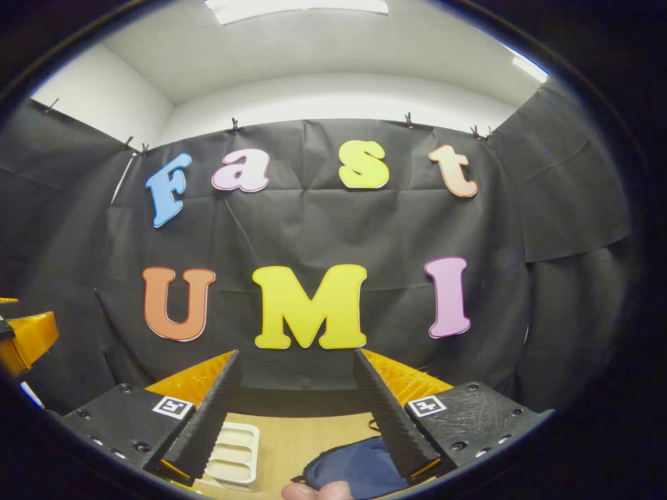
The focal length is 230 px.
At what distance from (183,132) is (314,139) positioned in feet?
3.163

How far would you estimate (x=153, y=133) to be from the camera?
1.027 meters

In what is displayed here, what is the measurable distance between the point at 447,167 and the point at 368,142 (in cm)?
34.7

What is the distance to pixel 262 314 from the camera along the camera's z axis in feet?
2.297

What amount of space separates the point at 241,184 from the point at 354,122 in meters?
0.585

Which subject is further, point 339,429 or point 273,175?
point 273,175

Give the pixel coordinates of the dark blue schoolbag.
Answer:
[356, 471]

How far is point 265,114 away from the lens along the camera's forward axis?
0.991 metres

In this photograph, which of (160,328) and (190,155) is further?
(190,155)

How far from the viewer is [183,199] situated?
2.585 ft

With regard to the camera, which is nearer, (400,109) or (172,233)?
(172,233)

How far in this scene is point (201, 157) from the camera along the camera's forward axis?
846 millimetres

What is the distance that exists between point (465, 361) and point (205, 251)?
1090mm

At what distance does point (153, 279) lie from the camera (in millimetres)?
694

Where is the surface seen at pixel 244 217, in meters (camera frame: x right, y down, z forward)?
(-0.311, -0.137, 0.762)

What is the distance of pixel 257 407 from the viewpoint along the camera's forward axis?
0.575 m

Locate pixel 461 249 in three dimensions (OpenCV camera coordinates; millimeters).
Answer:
(491, -14, 776)

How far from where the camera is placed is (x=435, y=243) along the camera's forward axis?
78.4 centimetres
